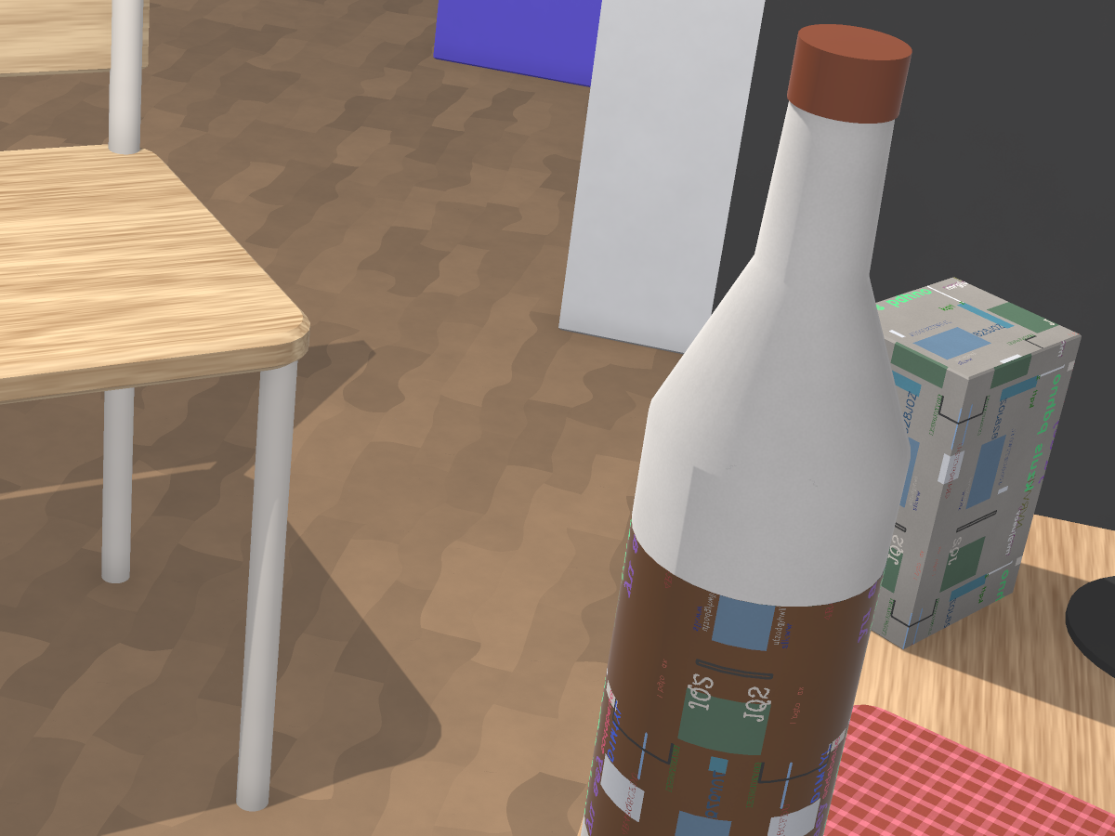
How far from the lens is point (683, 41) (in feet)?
8.026

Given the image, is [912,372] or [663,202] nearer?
[912,372]

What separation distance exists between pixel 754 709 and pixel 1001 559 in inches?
12.13

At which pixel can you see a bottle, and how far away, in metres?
[766, 496], 0.535 metres

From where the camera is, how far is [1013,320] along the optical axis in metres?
0.813

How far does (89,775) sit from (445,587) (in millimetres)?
464

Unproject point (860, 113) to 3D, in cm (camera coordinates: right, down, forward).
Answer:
(7.8, -7.8, 50.9)

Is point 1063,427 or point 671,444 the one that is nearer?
point 671,444

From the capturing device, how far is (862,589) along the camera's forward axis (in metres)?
0.562

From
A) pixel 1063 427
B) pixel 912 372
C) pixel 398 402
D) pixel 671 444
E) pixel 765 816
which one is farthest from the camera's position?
pixel 398 402

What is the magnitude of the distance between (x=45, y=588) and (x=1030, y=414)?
1371 mm

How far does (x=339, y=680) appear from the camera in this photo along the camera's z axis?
6.208 ft

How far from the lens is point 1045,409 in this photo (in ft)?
2.669

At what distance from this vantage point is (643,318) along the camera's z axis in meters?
2.620

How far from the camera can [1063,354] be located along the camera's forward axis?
80.4 centimetres

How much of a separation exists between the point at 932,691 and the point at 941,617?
45 millimetres

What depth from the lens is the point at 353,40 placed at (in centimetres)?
367.7

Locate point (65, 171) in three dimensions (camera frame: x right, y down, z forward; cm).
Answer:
(-43.1, -21.6, 172.9)
